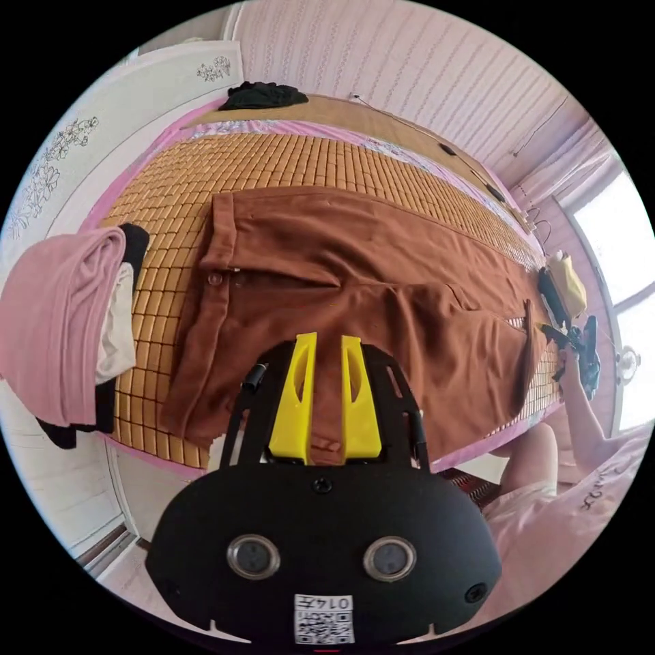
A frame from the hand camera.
<question>Compute the depth of point (278, 396) in camera coordinates. Report lengths in millimeters.</question>
<answer>78</answer>
<question>camera to point (248, 322) distance pls
Report lengths in millimeters.</question>
<answer>204</answer>
<question>490 mm — is point (261, 303) closer than that to the camera? (yes/no)</question>
<answer>yes</answer>
<question>How much farther into the scene does point (314, 207) lie than point (243, 310)? Report lengths in millimeters.</question>
<answer>71</answer>
